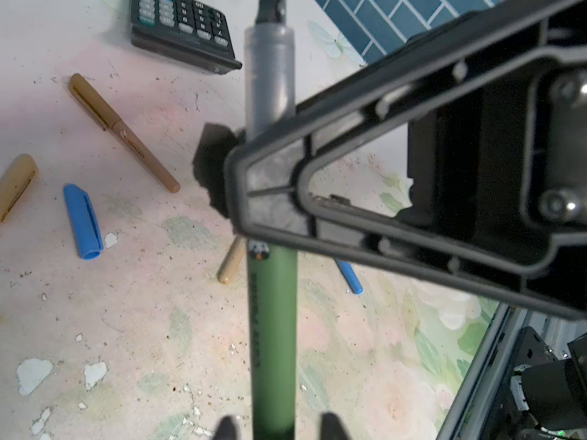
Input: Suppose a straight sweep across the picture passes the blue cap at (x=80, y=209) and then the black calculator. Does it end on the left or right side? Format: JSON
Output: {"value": "right"}
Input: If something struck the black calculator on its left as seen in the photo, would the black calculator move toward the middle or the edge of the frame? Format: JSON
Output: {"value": "the middle"}
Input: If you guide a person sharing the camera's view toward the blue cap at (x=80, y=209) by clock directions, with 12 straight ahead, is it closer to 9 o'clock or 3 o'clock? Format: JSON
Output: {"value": "9 o'clock"}
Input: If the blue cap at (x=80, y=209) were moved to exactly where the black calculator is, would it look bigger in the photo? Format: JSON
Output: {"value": "no"}
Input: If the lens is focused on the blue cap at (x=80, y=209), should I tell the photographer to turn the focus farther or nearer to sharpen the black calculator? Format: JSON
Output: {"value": "farther"}
